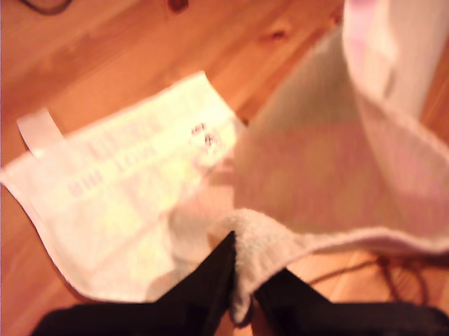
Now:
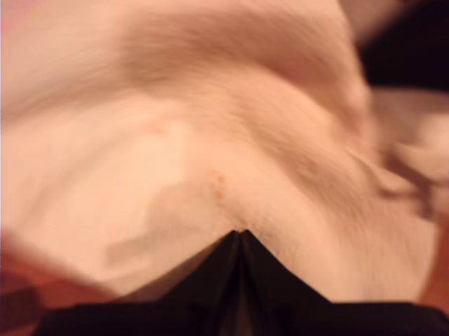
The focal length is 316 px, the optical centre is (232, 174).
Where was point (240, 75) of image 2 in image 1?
[327, 258]
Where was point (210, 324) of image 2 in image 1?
on the gripper
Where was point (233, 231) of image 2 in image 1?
on the gripper
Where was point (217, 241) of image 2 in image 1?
on the gripper
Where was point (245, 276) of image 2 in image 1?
on the gripper
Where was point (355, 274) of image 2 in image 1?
out of view
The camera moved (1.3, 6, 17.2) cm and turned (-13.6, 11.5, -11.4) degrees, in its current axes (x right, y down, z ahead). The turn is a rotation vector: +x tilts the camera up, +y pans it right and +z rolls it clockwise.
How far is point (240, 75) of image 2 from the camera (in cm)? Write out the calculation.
Same point in image 1: (327, 258)
Lens distortion: small
Corrected for the turn = (327, 258) rotated by (13.6, -11.5, 11.4) degrees = (249, 190)
Parallax in y = 190 - 75 = 115 px
Pixels from centre = 190 - 174 = 16 px
Depth = (focal length × move down - pixels from centre × move ahead) / parallax = (316 × 6 - 16 × 17.2) / 115 = (1896 - 275.2) / 115 = 1620.8 / 115 = 14.1 cm
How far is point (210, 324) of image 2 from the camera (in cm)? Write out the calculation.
Same point in image 1: it moves with the camera, so can't triangulate
Estimated depth ≈ 7.4 cm
